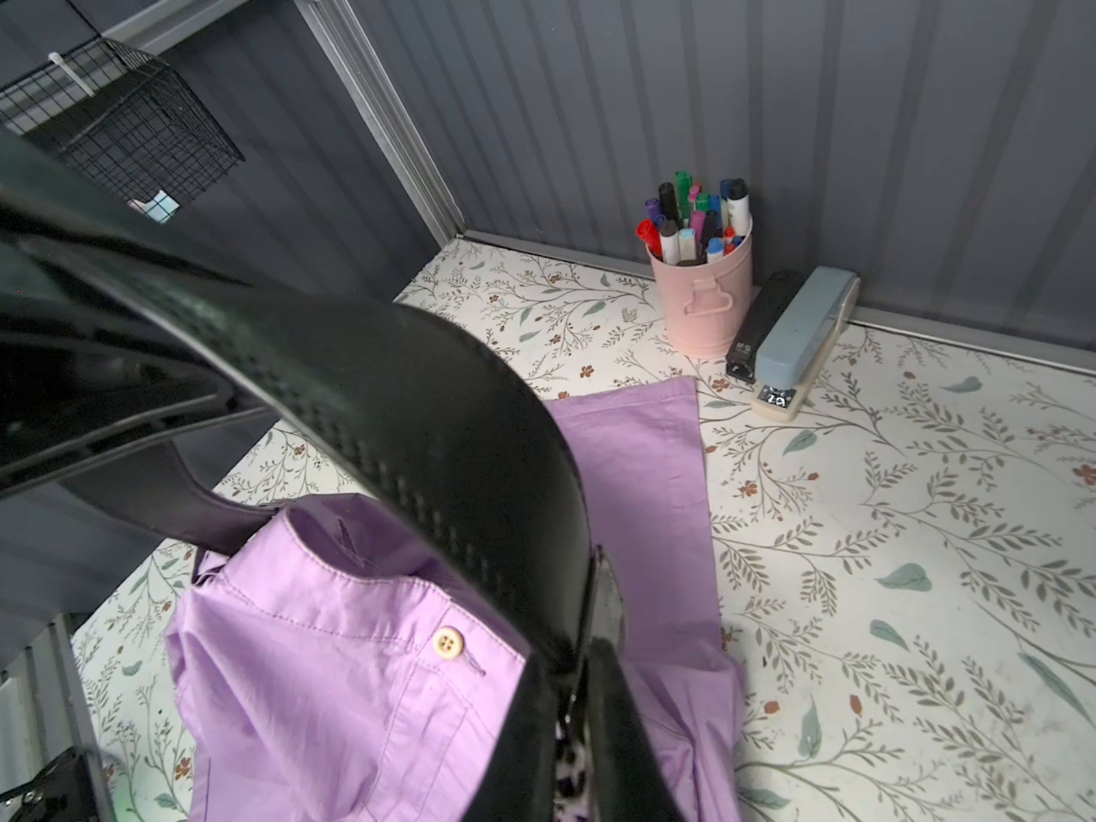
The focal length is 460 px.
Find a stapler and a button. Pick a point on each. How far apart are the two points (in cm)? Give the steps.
Stapler: at (800, 320), depth ≈ 39.3 cm
Button: at (449, 643), depth ≈ 23.4 cm
Difference across the image ≈ 31.2 cm
Depth difference = 39.3 − 23.4 = 15.9 cm
Distance = √(difference across the image² + depth difference²) = √(31.2² + 15.9²) = 35.0 cm
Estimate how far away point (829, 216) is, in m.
0.43
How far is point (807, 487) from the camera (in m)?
0.37
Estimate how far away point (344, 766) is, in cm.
25.4
